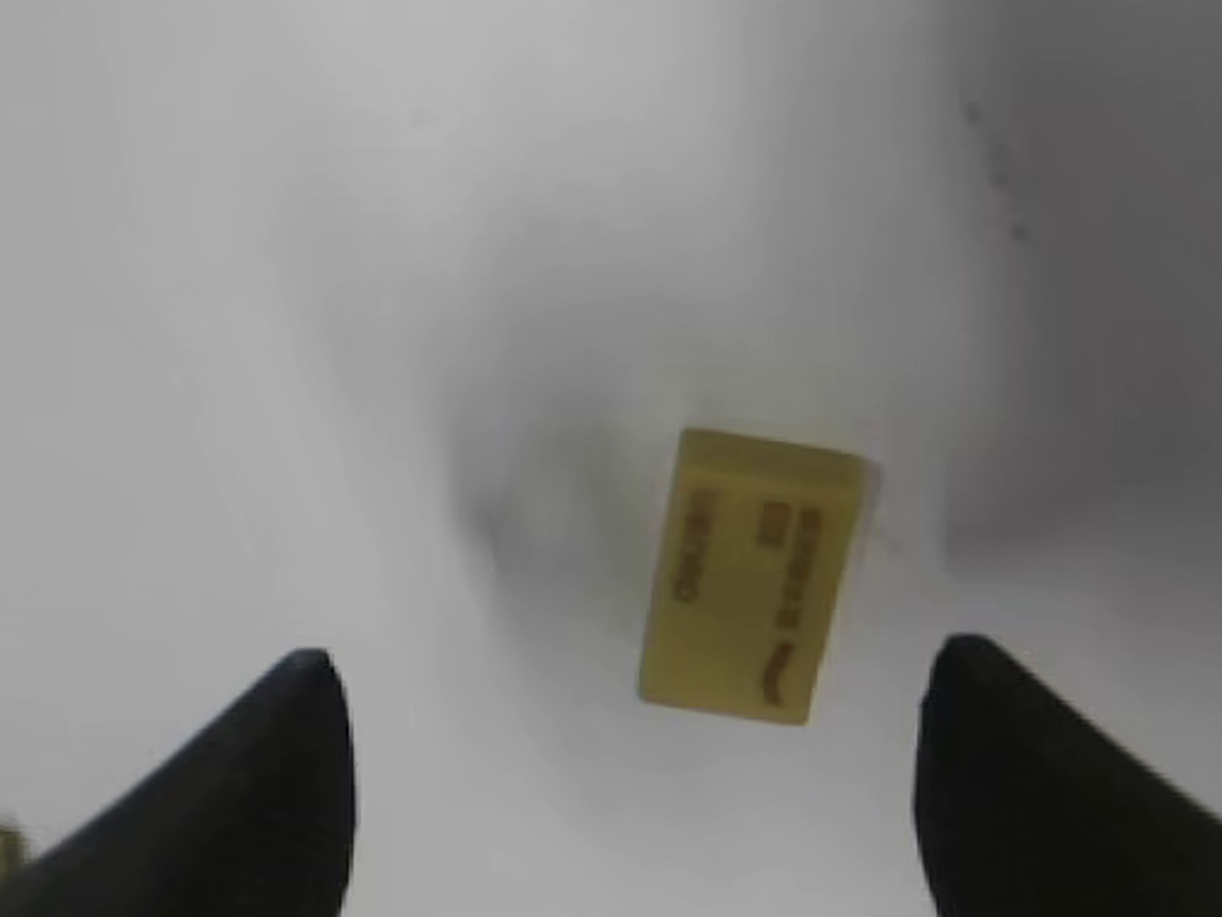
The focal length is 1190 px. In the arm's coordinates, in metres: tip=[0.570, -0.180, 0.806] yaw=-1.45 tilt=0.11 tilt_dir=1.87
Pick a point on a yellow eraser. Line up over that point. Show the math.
Yellow eraser: pixel (762, 513)
Going straight down, the gripper lands at: (654, 644)
Offset right in the picture ≈ 0.011 m
Offset up in the picture ≈ 0.017 m
Picture right, in the arm's axes = (cos(yaw), sin(yaw)) = (cos(-1.45), sin(-1.45)) = (0.121, -0.993)
Picture up, in the arm's axes = (-sin(yaw), cos(yaw)) = (0.993, 0.121)
Move = offset right × picture right + offset up × picture up = 0.011 × (0.121, -0.993) + 0.017 × (0.993, 0.121) = (0.018, -0.009) m
Target = tip + move = (0.570, -0.180) + (0.018, -0.009) = (0.588, -0.189) m
Length of the move = √(0.018² + (-0.009)²) = 0.02012 m
Already lined up (within 0.02 m)? 0.02012 ≥ 0.02, so no
